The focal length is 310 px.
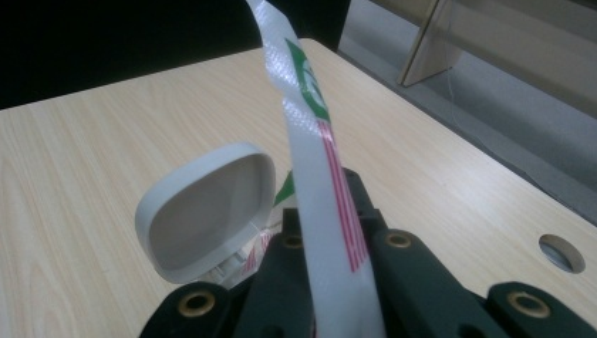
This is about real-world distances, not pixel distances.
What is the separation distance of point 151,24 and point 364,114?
0.498m

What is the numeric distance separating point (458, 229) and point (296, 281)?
353 millimetres

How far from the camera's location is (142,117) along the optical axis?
0.406m

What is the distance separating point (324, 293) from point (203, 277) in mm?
132

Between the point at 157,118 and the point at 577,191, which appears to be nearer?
the point at 157,118

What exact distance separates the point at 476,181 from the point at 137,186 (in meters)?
0.427

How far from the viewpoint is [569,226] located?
0.390m

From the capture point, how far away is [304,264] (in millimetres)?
68

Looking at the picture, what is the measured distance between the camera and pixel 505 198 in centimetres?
40.5

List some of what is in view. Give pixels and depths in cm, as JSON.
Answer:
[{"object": "lid", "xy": [209, 210], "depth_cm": 15.3}]

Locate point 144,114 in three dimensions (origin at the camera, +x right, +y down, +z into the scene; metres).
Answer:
(-0.205, -0.073, 0.410)

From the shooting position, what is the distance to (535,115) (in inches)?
76.49

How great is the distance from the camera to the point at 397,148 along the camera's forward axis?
441 mm

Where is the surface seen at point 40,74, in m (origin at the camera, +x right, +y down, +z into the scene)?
(-0.487, -0.179, 0.579)

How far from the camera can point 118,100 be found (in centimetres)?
42.2

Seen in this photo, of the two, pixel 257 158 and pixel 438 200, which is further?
pixel 438 200

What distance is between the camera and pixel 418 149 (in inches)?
17.52

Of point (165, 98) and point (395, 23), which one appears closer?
point (165, 98)
